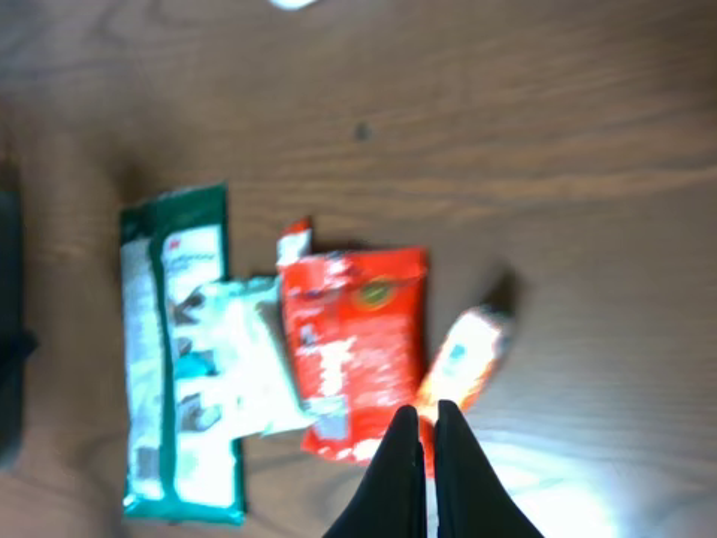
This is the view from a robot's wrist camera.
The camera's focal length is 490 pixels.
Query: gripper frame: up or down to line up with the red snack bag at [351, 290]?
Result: down
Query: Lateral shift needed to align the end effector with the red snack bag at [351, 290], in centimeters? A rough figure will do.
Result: left by 5 cm
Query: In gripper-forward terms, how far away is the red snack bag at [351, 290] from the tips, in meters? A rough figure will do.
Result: 0.25 m
